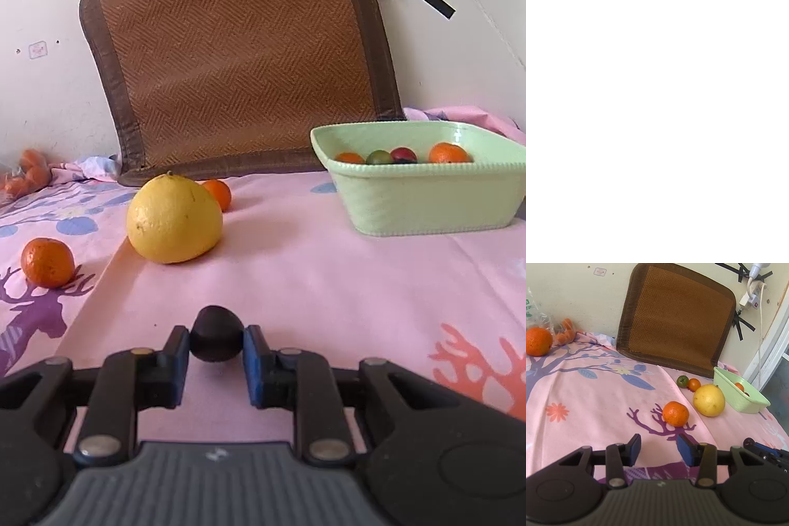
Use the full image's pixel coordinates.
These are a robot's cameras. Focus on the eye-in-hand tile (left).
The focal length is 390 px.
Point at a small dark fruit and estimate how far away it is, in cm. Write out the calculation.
Position in the image: (216, 334)
Opposite edges: (216, 305), (216, 362)
Apparent span = 362 - 305 = 57 px
Actual span ≈ 2.2 cm
Depth = focal length · actual span / apparent span = 390 · 2.2 / 57 = 15.1 cm
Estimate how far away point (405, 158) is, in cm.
32.6
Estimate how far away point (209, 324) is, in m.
0.142
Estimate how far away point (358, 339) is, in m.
0.169
